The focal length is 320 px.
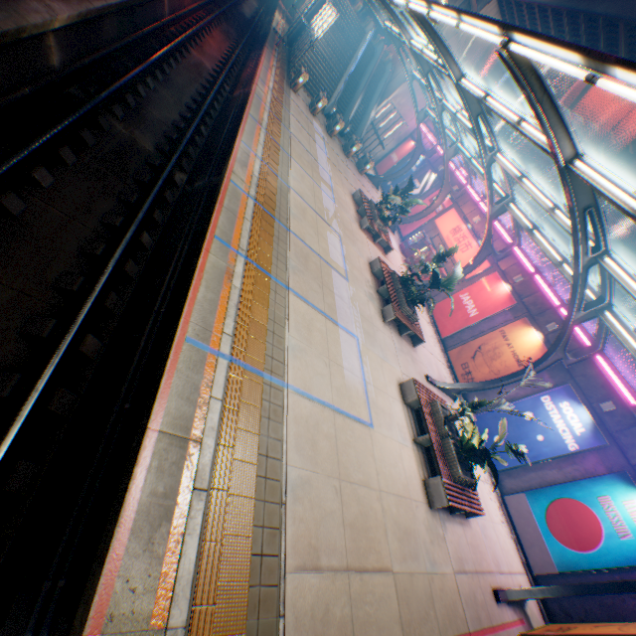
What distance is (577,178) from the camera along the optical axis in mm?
6867

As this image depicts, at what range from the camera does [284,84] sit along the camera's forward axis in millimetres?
21391

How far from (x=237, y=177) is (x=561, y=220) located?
34.6 feet

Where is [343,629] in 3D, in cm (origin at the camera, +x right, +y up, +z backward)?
(40, -491, -501)

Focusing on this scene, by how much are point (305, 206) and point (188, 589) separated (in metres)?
12.1

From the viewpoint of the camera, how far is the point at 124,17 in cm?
1046

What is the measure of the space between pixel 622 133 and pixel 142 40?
2533cm

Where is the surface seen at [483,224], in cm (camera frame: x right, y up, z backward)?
(1100, 624, -2114)

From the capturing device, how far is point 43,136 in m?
6.24

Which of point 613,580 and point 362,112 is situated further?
point 362,112

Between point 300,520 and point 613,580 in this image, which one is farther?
point 613,580

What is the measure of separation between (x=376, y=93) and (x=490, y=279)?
24.8 m

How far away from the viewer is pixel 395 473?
837cm

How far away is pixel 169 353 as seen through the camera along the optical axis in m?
5.13

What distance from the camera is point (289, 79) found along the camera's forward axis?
23250 millimetres

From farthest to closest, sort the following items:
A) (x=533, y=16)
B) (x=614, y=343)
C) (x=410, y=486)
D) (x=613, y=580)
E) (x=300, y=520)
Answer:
(x=533, y=16), (x=614, y=343), (x=613, y=580), (x=410, y=486), (x=300, y=520)

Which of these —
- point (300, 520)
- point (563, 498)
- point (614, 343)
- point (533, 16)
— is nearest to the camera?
point (300, 520)

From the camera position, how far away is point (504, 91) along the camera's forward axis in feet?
102

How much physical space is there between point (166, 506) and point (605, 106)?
27.8 meters

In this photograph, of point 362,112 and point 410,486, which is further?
point 362,112

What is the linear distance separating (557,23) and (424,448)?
95.7 feet

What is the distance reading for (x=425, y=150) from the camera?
1144 inches

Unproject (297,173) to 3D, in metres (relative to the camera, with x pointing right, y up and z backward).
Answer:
(-0.91, 6.49, -14.28)
